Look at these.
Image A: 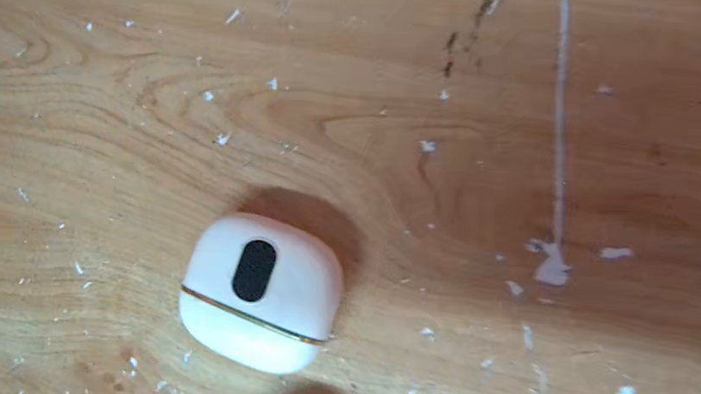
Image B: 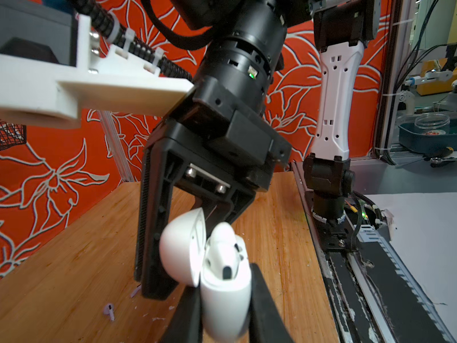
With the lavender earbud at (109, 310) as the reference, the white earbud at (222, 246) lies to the right in the picture.
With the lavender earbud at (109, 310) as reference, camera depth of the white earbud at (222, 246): closer.
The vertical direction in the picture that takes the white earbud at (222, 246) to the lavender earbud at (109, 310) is down.
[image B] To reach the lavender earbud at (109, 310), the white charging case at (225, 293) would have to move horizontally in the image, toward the left.
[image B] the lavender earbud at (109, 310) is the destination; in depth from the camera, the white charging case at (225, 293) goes farther
